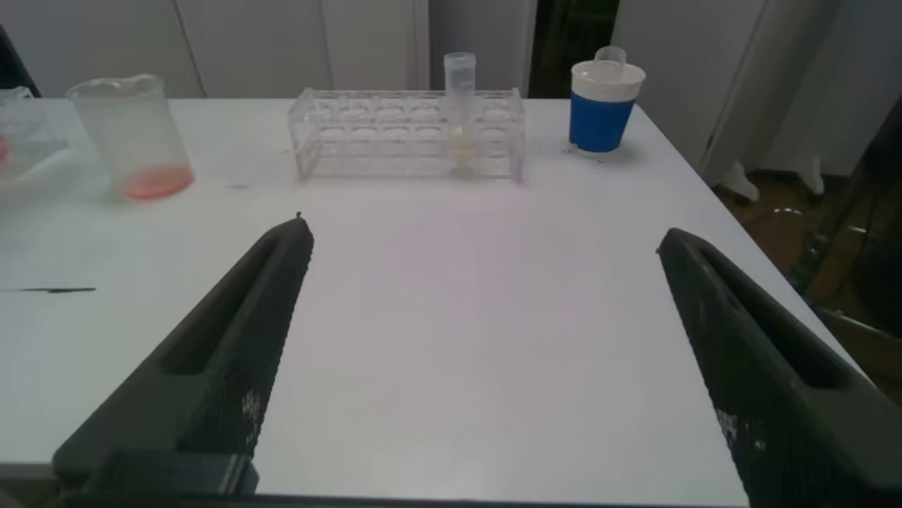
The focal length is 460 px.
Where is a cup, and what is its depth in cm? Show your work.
Location: (606, 83)
Edges: (579, 151), (617, 48)
Size in the image = √((617 - 579)² + (151 - 48)²) = 110 px
Real size ≈ 11.7 cm
Distance = focal length · real size / size in the image = 460 · 11.7 / 110 = 48.9 cm
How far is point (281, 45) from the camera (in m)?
1.319
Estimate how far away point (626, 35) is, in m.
1.428
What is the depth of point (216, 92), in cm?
140.4
